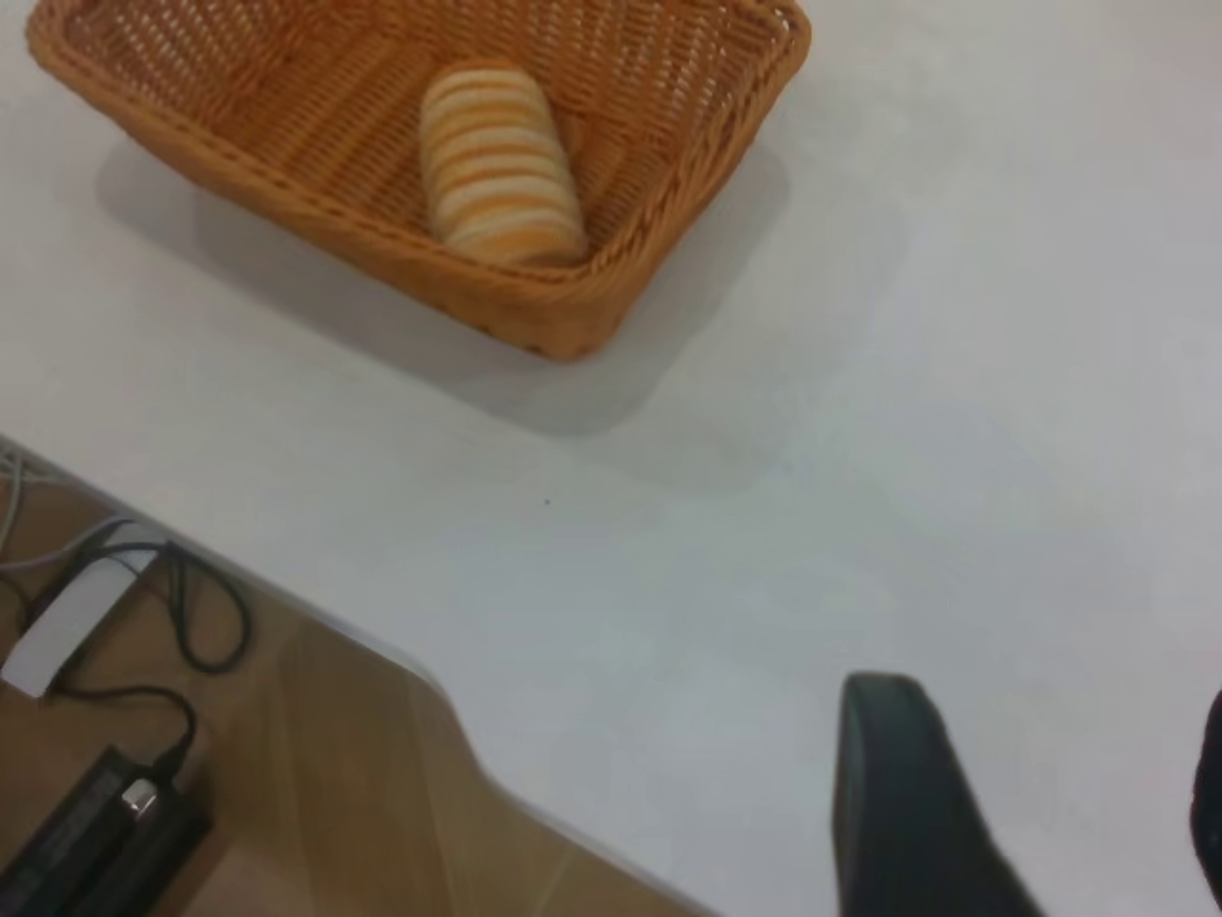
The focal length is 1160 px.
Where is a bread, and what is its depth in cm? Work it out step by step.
Position in the image: (493, 163)
Edge pixels: (425, 181), (565, 155)
Span in pixels = sqrt((565 - 425)**2 + (181 - 155)**2) = 142 px
Actual span ~ 6.2 cm
Distance from the camera = focal length * actual span / span in pixels = 1160 * 6.2 / 142 = 50.6 cm
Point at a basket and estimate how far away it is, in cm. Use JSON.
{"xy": [281, 104], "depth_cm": 57.9}
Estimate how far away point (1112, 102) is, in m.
0.598
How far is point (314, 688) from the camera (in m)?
1.343
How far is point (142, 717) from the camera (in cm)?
133.4
